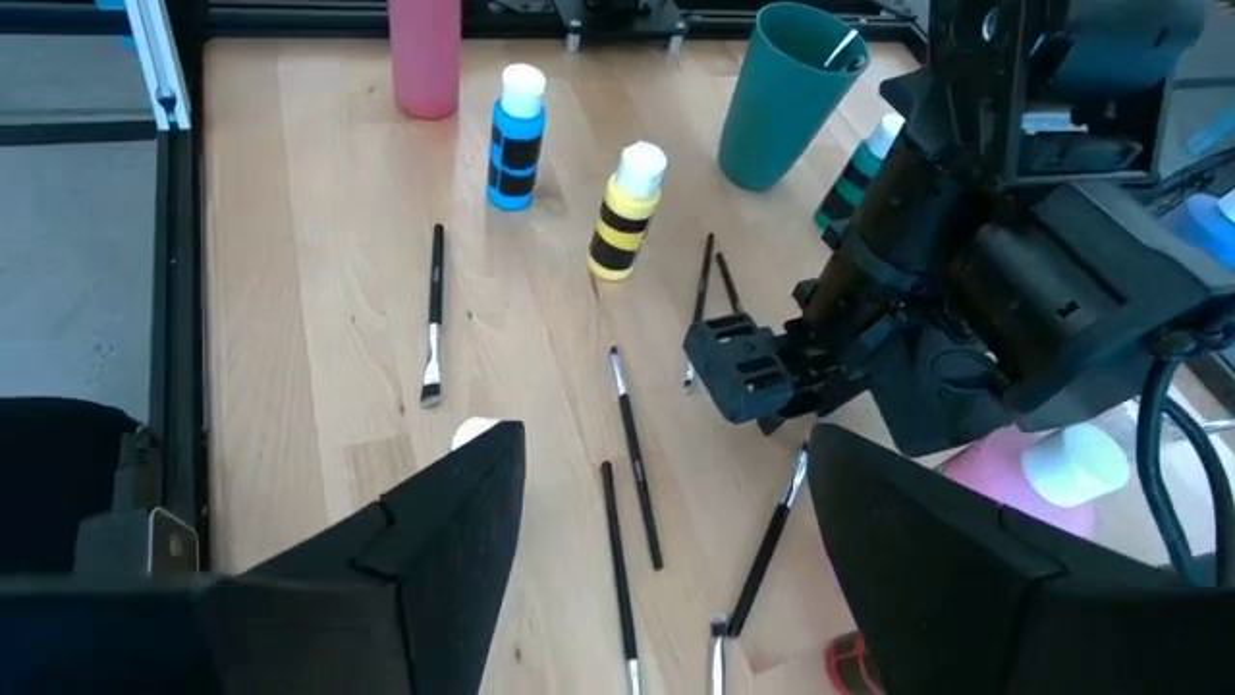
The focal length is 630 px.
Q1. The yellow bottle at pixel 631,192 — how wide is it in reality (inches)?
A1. roughly 1.2 inches

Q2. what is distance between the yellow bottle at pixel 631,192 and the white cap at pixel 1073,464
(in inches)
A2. Looks like 10.0 inches.

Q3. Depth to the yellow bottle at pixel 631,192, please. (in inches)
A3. It's 14.7 inches away.

